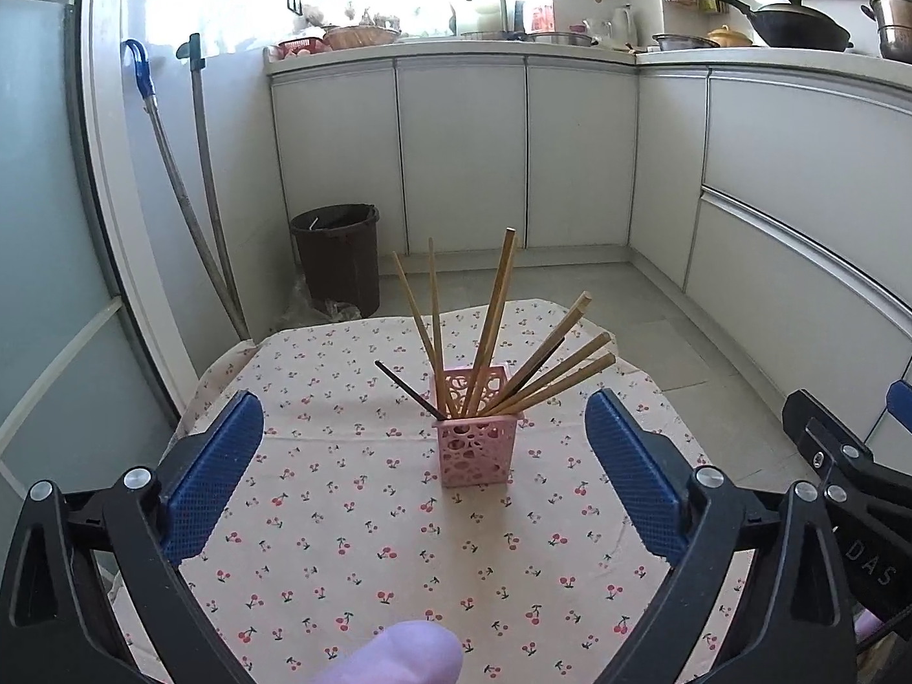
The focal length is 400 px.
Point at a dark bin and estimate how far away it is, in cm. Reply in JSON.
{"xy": [339, 257], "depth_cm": 104.6}
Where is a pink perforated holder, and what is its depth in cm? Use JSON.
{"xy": [478, 452], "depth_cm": 33.4}
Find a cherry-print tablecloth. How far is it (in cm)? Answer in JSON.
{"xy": [362, 561], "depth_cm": 28.7}
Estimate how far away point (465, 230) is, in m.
1.323
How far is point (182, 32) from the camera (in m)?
0.580
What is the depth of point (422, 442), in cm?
41.8
